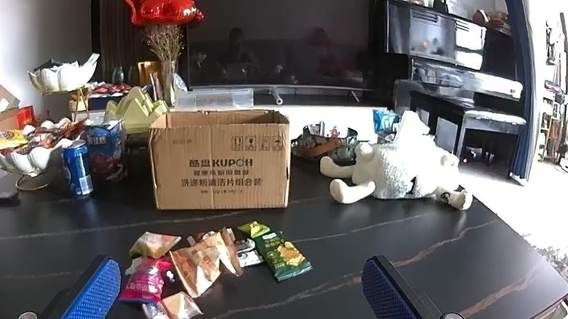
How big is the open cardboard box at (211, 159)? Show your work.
Real size ≈ 22.8 cm
Endpoints: (150, 161), (290, 158)
Size in the image = √((290 − 150)² + (161 − 158)²) = 140 px
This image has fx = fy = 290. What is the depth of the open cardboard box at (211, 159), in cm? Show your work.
Depth = focal length × real size ÷ size in the image = 290 × 22.8 ÷ 140 = 47.2 cm
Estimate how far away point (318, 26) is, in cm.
166.9
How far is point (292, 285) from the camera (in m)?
0.340
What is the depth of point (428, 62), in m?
1.330
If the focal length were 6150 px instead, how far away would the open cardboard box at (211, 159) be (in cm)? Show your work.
Depth = focal length × real size ÷ size in the image = 6150 × 22.8 ÷ 140 = 1001.6 cm
